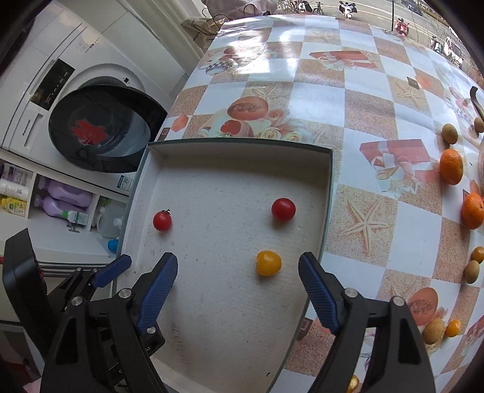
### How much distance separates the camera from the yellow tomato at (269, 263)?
Maybe 14.1 centimeters.

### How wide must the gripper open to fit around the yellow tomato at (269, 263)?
It's about 2.0 centimeters across.

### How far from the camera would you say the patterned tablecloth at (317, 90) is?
Approximately 17.6 centimeters.

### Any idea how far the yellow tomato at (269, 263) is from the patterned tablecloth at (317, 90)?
Straight line: 20.0 centimeters.

